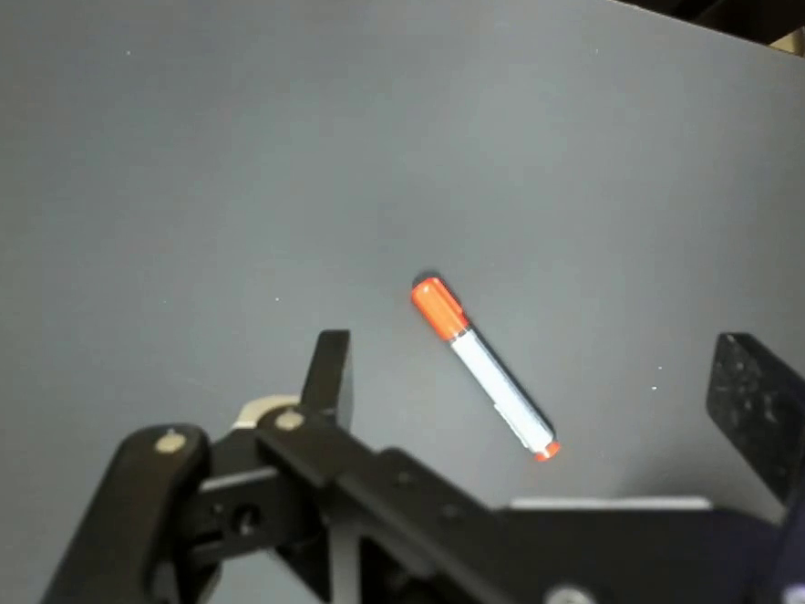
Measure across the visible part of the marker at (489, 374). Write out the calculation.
Physical size ~ 13.2 cm
Opposite edges: (421, 282), (551, 457)
Size in the image = sqrt((551 - 421)**2 + (457 - 282)**2) = 218 px
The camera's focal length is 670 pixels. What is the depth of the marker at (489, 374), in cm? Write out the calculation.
Distance from the camera = focal length * physical size / size in the image = 670 * 13.2 / 218 = 40.6 cm
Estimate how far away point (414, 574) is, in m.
0.082
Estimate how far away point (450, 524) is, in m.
0.084
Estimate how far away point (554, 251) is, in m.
0.406
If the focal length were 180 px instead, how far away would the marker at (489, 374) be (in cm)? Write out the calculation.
Distance from the camera = focal length * physical size / size in the image = 180 * 13.2 / 218 = 10.9 cm
